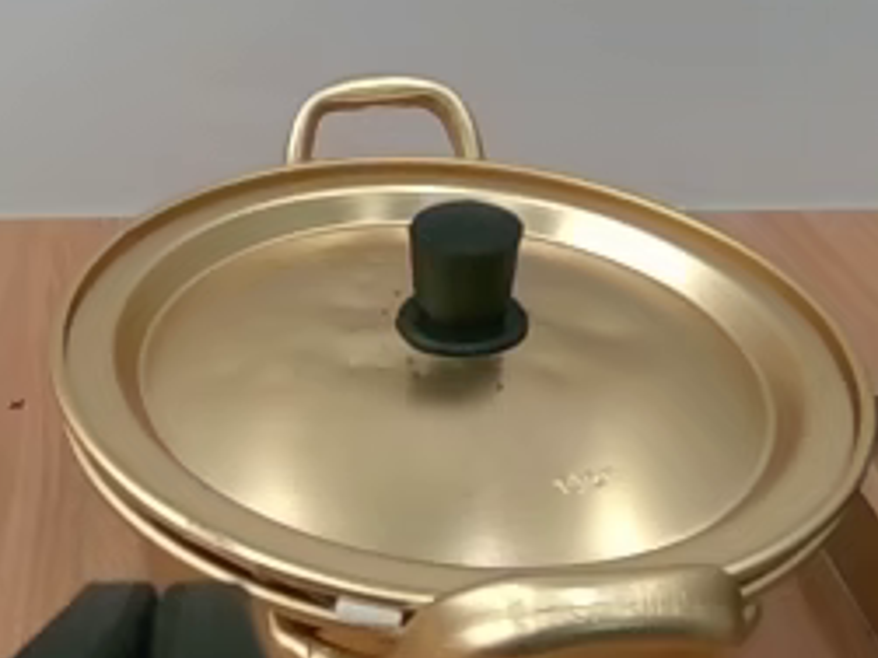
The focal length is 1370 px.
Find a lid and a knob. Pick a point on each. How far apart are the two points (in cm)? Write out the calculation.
Lid: at (400, 379), depth ≈ 27.3 cm
Knob: at (459, 309), depth ≈ 27.9 cm
Offset in the image plane ≈ 1.9 cm
Depth offset = 27.9 - 27.3 = 0.6 cm
Total distance = √(offset in the image plane² + depth offset²) = √(1.9² + 0.6²) = 2.0 cm
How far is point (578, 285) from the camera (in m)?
0.314
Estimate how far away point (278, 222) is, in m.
0.343
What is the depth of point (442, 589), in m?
0.224
